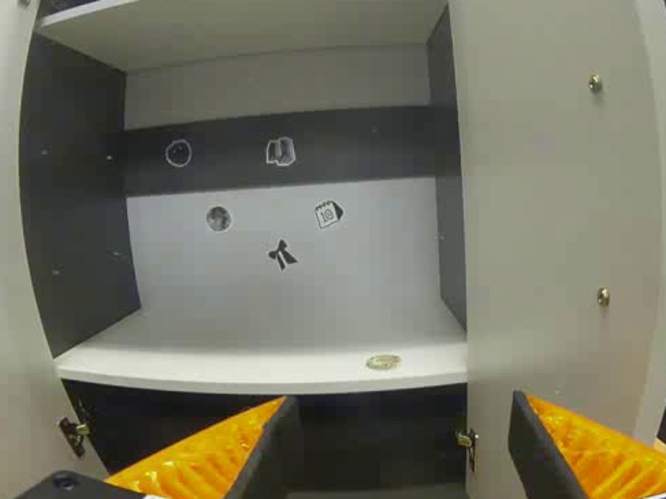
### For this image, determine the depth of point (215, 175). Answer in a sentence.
In this image, the depth of point (215, 175) is roughly 65.9 centimetres.

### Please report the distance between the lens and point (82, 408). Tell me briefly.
The scene depth at point (82, 408) is 43.8 centimetres.

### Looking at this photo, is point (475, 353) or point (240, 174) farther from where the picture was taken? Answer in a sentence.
Looking at point (475, 353) and point (240, 174), the one further back is point (240, 174).

